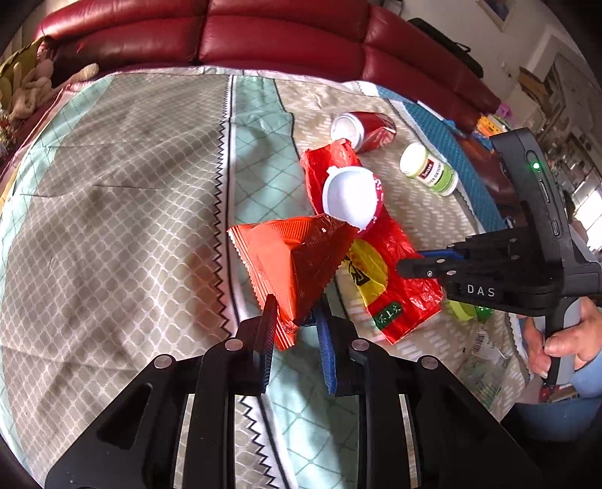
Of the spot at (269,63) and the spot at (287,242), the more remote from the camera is the spot at (269,63).
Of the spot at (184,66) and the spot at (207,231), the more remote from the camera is the spot at (184,66).
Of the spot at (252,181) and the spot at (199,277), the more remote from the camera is the spot at (252,181).
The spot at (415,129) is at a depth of 419 mm.
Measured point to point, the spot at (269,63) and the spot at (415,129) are 623 mm apart.
